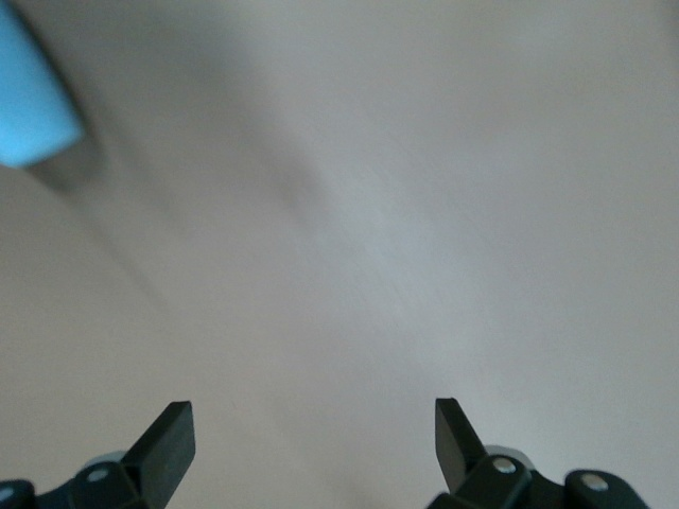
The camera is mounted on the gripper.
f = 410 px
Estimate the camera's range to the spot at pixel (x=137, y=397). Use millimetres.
379
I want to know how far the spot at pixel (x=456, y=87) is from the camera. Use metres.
0.329
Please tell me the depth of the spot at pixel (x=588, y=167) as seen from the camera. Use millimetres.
360
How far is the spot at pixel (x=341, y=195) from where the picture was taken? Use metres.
0.344
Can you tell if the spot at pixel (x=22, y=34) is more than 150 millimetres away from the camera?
Yes.
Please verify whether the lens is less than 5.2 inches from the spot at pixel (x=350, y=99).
No.
